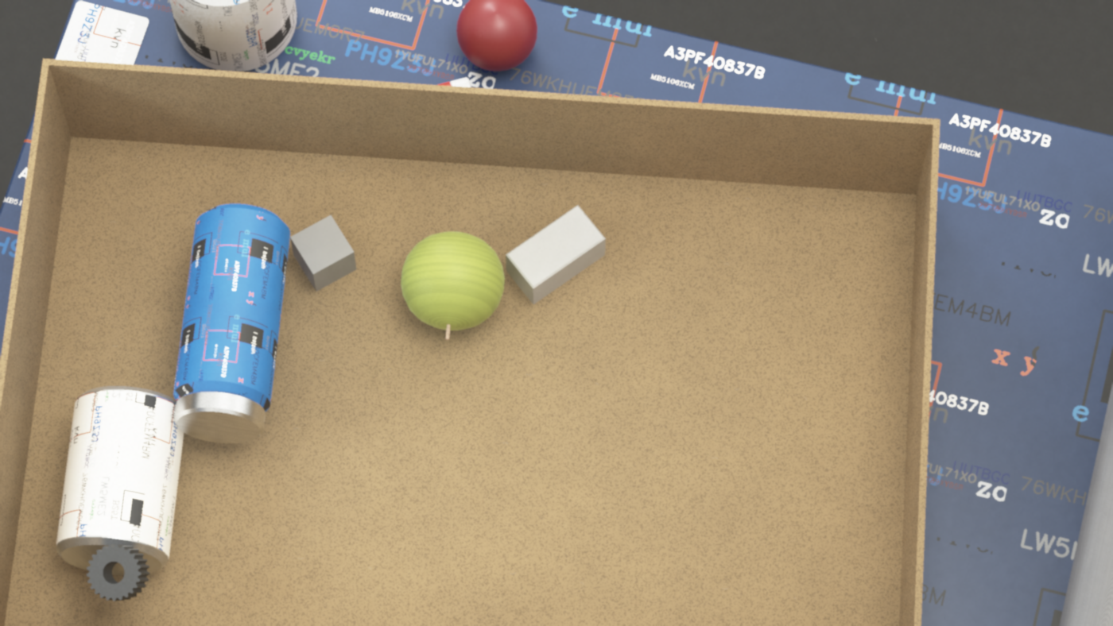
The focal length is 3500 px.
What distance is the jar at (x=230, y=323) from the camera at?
7.6 feet
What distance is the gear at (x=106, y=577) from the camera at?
7.4 feet
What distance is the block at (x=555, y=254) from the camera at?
7.8 feet
